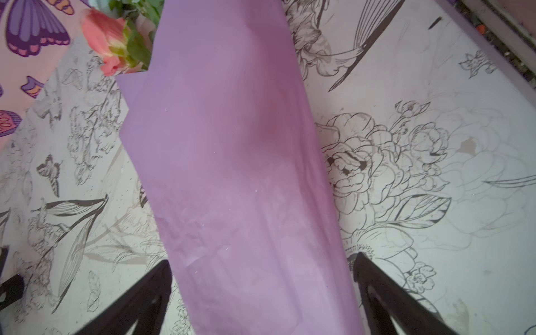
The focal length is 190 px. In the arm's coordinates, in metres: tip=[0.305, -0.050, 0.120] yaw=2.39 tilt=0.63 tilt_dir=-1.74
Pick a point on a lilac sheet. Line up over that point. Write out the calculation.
Lilac sheet: at (235, 246)
Where the gripper would land: (291, 231)
Gap right in the image ≈ -0.059 m
Gap up in the image ≈ -0.023 m
Image right, in the arm's axes = (cos(yaw), sin(yaw)) = (cos(2.39), sin(2.39)) = (-0.731, 0.683)
Image up, in the arm's axes = (-sin(yaw), cos(yaw)) = (-0.683, -0.731)
Move = gap right × image right + gap up × image up = -0.059 × (-0.731, 0.683) + (-0.023) × (-0.683, -0.731) = (0.059, -0.023) m
Target = tip + move = (0.305, -0.050) + (0.059, -0.023) = (0.364, -0.073) m
Distance to move = √(0.059² + (-0.023)²) = 0.063 m
Lined up to begin with (within 0.02 m)? 0.063 ≥ 0.02, so no
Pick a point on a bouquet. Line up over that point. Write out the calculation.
Bouquet: at (120, 23)
Where the gripper would land: (291, 231)
Gap right in the image ≈ -0.235 m
Gap up in the image ≈ 0.236 m
Image right, in the arm's axes = (cos(yaw), sin(yaw)) = (cos(2.39), sin(2.39)) = (-0.731, 0.683)
Image up, in the arm's axes = (-sin(yaw), cos(yaw)) = (-0.683, -0.731)
Move = gap right × image right + gap up × image up = -0.235 × (-0.731, 0.683) + 0.236 × (-0.683, -0.731) = (0.011, -0.333) m
Target = tip + move = (0.305, -0.050) + (0.011, -0.333) = (0.316, -0.383) m
Distance to move = √(0.011² + (-0.333)²) = 0.333 m
Lined up to begin with (within 0.02 m)? 0.333 ≥ 0.02, so no
